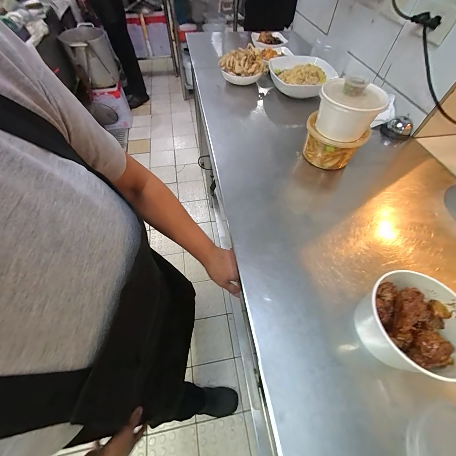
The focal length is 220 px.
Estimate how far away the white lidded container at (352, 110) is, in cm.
48.2
